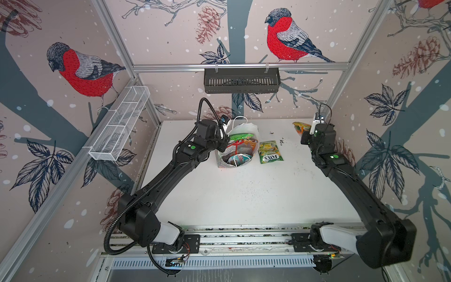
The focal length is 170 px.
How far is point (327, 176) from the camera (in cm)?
56.5
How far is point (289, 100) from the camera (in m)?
1.157
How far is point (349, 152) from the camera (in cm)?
96.9
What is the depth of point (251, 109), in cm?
121.6
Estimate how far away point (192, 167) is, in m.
0.544
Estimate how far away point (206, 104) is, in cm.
63.8
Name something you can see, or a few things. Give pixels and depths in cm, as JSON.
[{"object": "black corrugated cable conduit", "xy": [195, 125], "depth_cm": 60.0}]
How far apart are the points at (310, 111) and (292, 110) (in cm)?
13.0
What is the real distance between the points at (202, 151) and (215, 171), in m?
0.449
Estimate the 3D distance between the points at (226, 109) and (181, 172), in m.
0.770
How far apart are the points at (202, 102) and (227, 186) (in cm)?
52.9
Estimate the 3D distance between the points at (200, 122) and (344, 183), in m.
0.481
